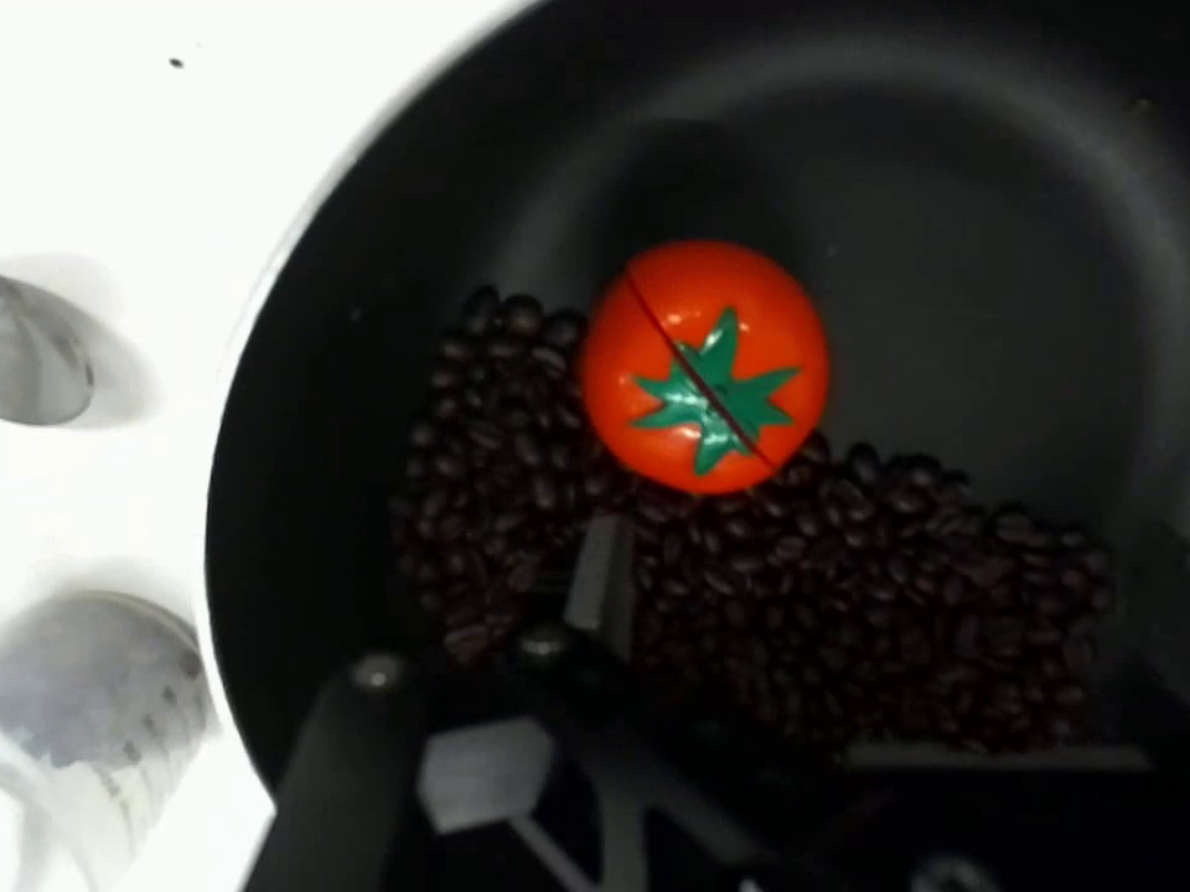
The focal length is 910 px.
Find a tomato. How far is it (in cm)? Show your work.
Location: (707, 363)
Edges: (590, 320), (820, 412)
Apparent span = √((820 − 590)² + (412 − 320)²) = 248 px
Real span ≈ 5.6 cm
Depth = focal length × real span / apparent span = 910 × 5.6 / 248 = 20.5 cm
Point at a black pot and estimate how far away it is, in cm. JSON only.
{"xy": [1126, 212], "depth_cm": 21.7}
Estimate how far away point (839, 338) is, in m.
0.239
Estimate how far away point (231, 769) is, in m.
0.298
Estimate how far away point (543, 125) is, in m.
0.201
